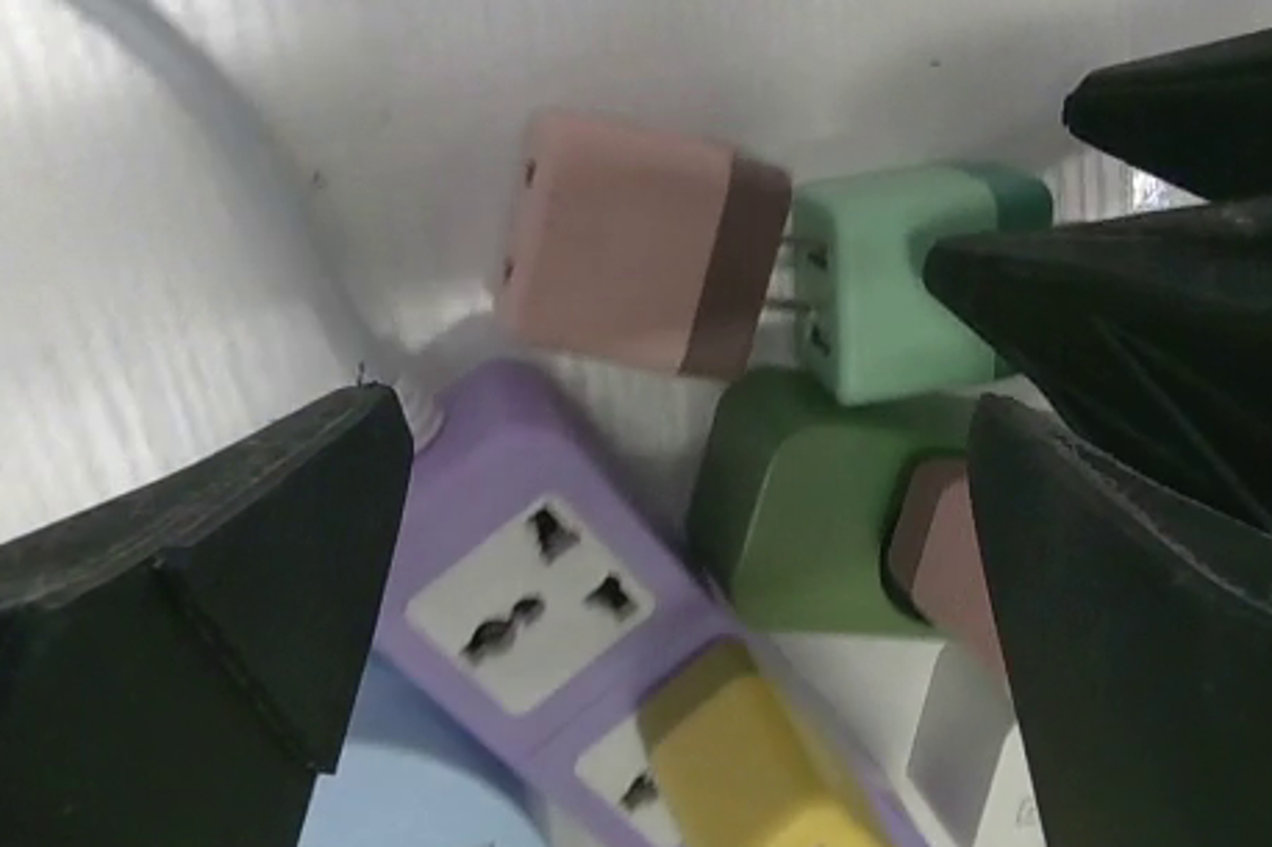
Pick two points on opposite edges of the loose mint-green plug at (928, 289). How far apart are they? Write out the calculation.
Physical size: about 4.3 cm
Opposite edges: (913, 168), (942, 391)
Size in the image = sqrt((942 - 913)^2 + (391 - 168)^2) = 225 px
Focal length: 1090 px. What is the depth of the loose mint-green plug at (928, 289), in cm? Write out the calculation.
Distance from the camera = focal length * physical size / size in the image = 1090 * 4.3 / 225 = 20.8 cm
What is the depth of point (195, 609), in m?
0.091
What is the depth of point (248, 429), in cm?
20.3
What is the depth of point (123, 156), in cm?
18.3
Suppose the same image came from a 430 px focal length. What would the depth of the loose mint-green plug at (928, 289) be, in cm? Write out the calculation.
Distance from the camera = focal length * physical size / size in the image = 430 * 4.3 / 225 = 8.2 cm
